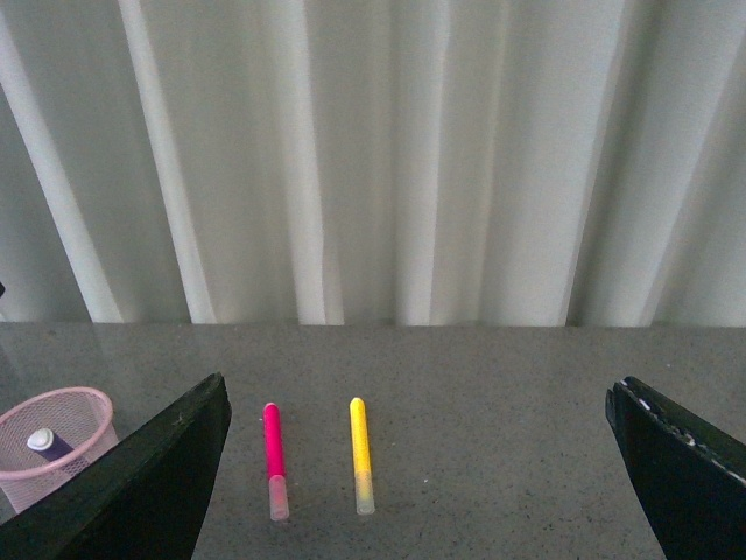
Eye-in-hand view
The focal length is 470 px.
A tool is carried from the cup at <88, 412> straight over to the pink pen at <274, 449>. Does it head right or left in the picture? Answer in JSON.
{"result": "right"}

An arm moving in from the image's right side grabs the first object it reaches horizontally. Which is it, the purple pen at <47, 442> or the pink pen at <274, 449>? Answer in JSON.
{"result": "the pink pen"}

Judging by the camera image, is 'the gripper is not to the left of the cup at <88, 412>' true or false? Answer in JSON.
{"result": "true"}

